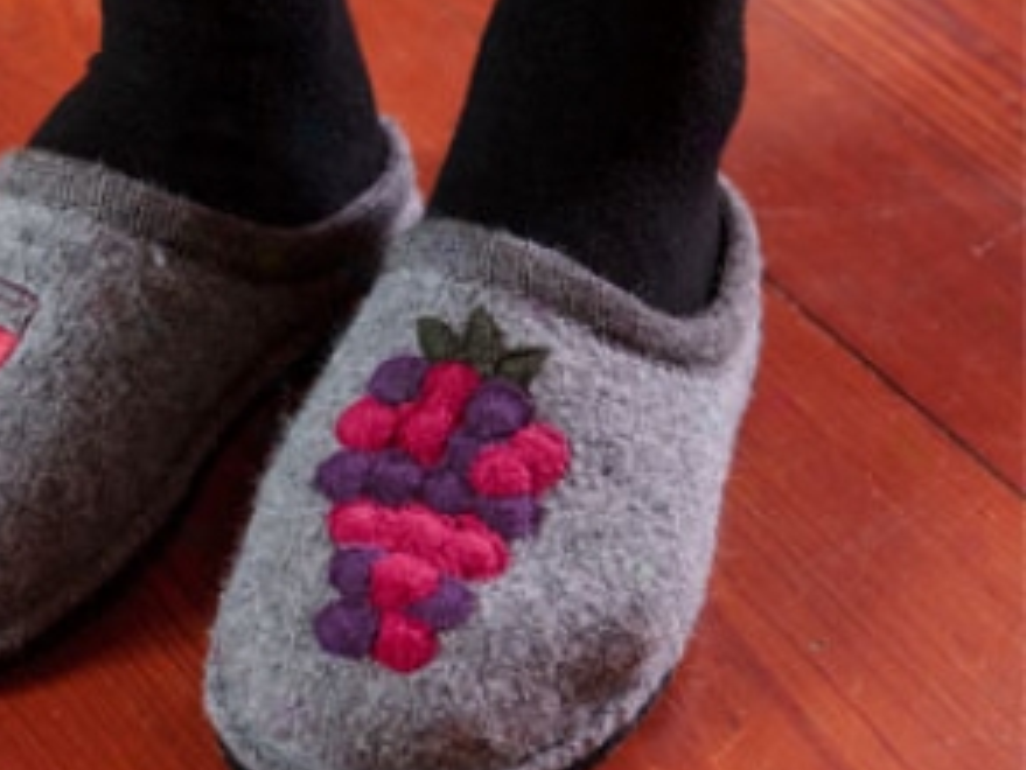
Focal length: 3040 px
How wide is the grape cluster appliqué at [432, 491] where the fingers would close on it?

It measures about 4.6 cm.

Need depth of the grape cluster appliqué at [432, 491] from the camera.

Roughly 63.3 cm.

